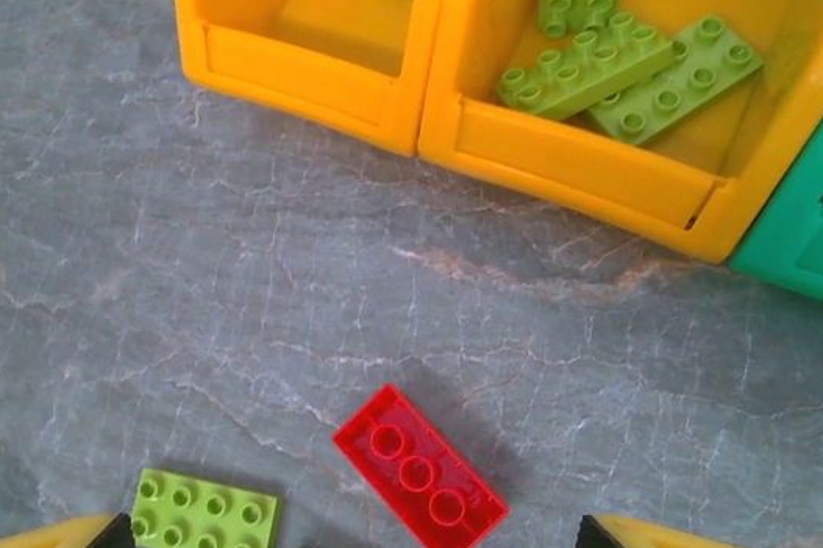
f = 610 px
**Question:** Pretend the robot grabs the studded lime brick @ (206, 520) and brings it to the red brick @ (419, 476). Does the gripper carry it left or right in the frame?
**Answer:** Right.

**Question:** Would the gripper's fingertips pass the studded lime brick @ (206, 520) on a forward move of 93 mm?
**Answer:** No.

